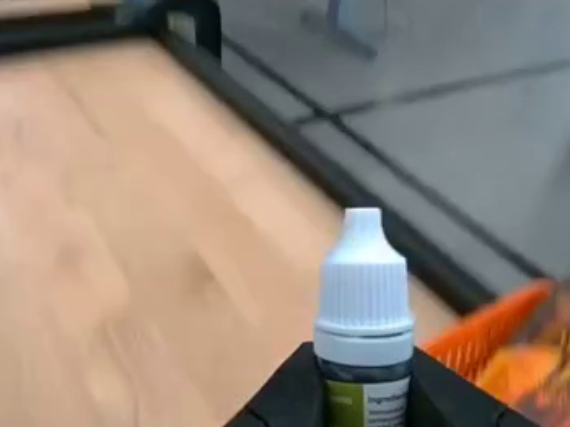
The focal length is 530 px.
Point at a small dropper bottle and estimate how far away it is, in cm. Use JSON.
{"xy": [362, 325], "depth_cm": 8.4}
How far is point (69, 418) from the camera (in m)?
0.25
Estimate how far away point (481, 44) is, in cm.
313.6
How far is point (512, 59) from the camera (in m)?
3.01
